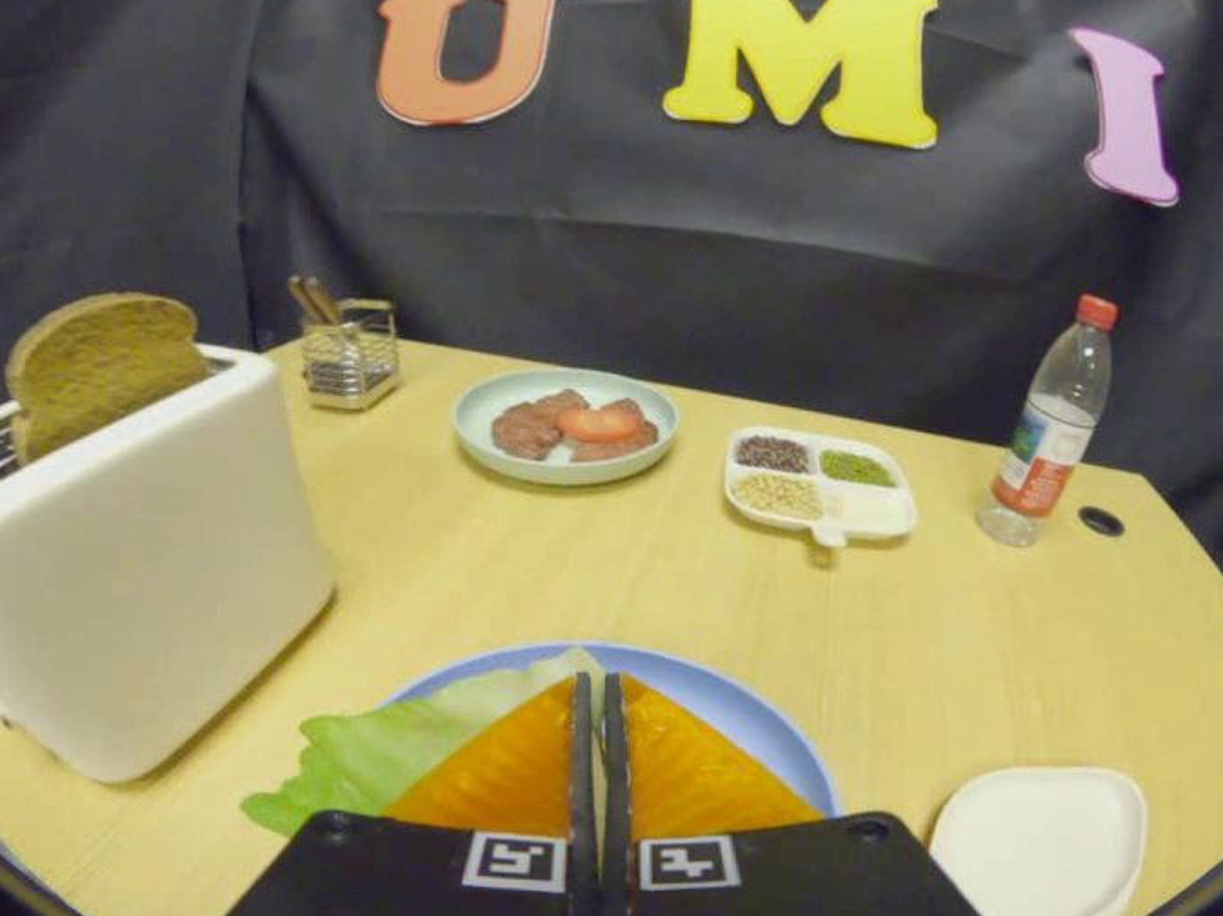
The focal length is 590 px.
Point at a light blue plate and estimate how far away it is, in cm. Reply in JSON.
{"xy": [731, 709], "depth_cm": 23.3}
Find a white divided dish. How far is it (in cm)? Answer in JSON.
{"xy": [869, 509], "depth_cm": 42.9}
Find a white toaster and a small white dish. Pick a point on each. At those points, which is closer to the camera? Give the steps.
White toaster: pixel (149, 600), depth ≈ 17.1 cm
Small white dish: pixel (513, 388), depth ≈ 58.0 cm
Comparison: 17.1 < 58.0
Closer: white toaster
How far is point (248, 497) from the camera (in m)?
0.230
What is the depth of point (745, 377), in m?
0.758
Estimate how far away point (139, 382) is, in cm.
18.1
